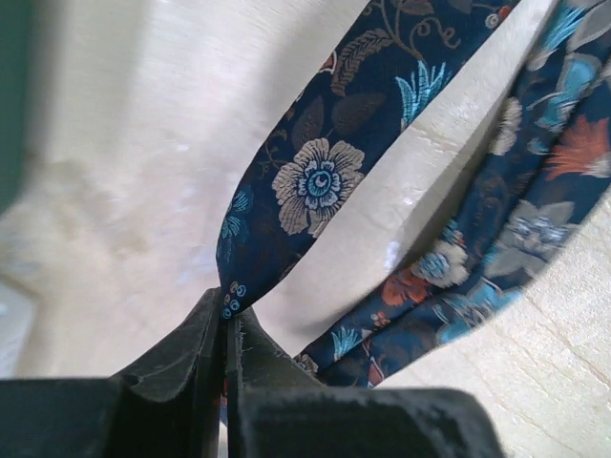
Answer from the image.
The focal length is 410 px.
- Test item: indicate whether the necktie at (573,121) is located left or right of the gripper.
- right
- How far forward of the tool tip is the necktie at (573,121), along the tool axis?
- 35 mm
